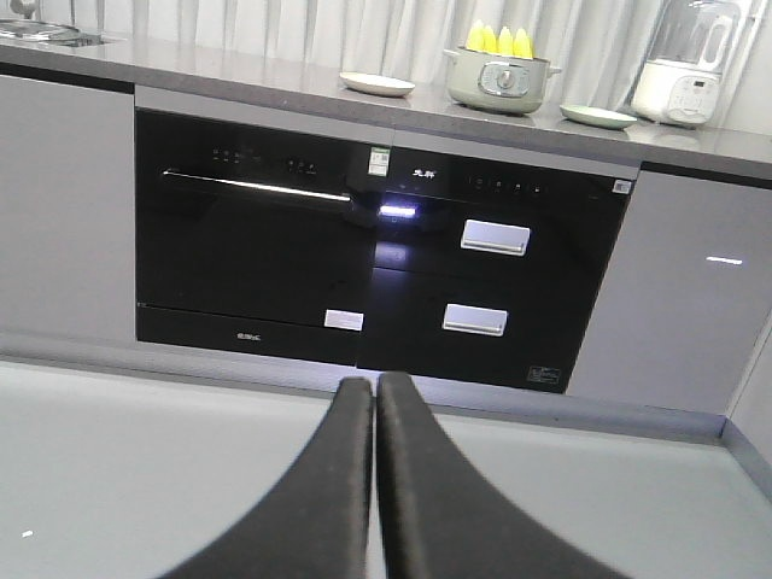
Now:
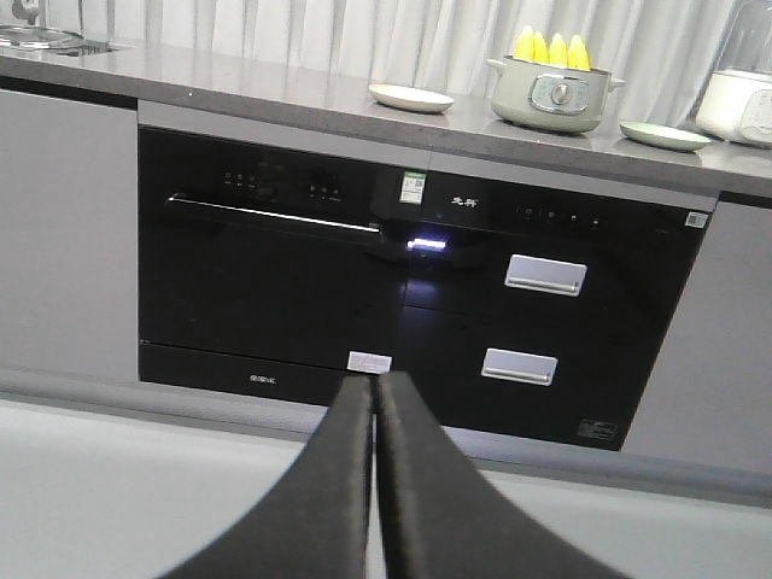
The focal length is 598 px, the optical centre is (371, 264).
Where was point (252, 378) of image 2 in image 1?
[239, 336]
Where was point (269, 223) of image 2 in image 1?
[254, 194]
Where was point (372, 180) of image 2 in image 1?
[343, 155]
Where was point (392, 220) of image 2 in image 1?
[365, 191]
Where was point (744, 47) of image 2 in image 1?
[672, 39]
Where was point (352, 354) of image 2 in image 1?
[329, 311]
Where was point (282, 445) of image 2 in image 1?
[267, 397]
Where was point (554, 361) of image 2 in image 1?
[505, 314]
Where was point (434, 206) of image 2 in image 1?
[398, 178]
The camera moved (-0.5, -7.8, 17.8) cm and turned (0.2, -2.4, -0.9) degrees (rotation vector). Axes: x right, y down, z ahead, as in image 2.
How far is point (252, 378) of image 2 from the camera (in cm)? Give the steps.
Same point in image 1: (239, 336)
Lens distortion: small
Without the rotation = (239, 336) rotated by (-0.2, 2.4, 0.9) degrees = (264, 336)
Parallax in y = 336 - 378 = -42 px
Pixels from centre = 336 - 264 = 72 px
Depth = (focal length × move down - pixels from centre × move ahead) / parallax = (598 × (-7.8) - 72 × 17.8) / (-42) = (-4664.4 - 1281.6) / (-42) = -5946 / (-42) = 141.6 cm
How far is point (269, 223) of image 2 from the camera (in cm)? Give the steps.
Same point in image 1: (254, 194)
Lens distortion: small
Without the rotation = (254, 194) rotated by (-0.2, 2.4, 0.9) degrees = (281, 195)
Parallax in y = 195 - 223 = -28 px
Pixels from centre = 195 - 264 = -69 px
Depth = (focal length × move down - pixels from centre × move ahead) / parallax = (598 × (-7.8) - (-69) × 17.8) / (-28) = (-4664.4 - (-1228.2)) / (-28) = -3436.2 / (-28) = 122.7 cm
